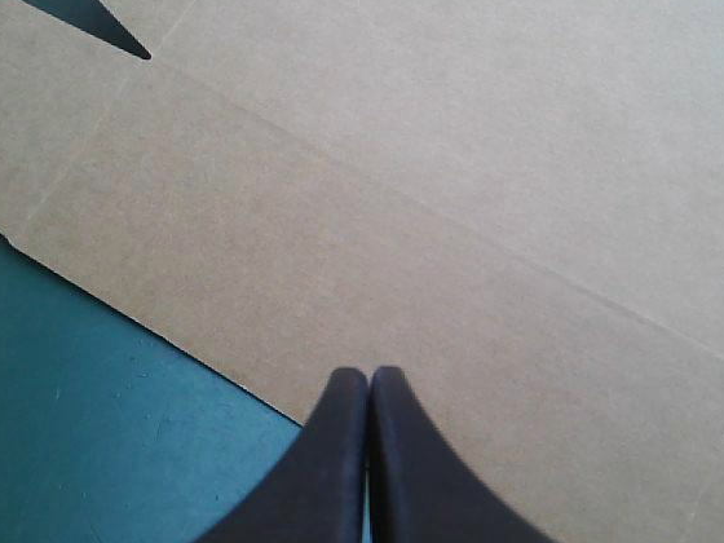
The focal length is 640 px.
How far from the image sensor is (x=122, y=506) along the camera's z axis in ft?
0.73

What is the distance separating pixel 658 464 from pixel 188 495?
0.17m

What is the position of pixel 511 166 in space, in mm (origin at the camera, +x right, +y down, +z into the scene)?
(64, -45, 271)

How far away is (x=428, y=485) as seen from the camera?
0.08m

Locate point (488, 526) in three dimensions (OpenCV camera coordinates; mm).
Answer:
(14, 28, 71)

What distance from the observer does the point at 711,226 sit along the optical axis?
263 millimetres

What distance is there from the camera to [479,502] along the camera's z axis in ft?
0.25

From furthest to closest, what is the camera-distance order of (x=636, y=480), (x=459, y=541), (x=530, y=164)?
(x=530, y=164) > (x=636, y=480) > (x=459, y=541)

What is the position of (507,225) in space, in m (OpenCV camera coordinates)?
(0.060, -0.019, 0.263)

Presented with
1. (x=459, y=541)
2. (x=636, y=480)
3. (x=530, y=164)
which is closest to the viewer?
(x=459, y=541)

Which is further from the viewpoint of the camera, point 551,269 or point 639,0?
point 639,0

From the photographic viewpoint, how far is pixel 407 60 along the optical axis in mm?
287

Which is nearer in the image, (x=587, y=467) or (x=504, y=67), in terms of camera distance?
(x=587, y=467)

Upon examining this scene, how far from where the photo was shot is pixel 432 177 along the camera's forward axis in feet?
0.88

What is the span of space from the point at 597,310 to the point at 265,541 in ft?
0.69

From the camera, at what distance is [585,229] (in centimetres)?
26.2

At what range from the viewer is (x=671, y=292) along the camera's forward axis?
0.836 feet

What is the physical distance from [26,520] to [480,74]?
0.25 metres

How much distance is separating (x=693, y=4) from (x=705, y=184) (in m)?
0.09

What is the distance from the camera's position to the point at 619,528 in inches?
8.97

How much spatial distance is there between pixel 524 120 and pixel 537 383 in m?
0.11

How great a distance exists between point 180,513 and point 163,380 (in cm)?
4.8
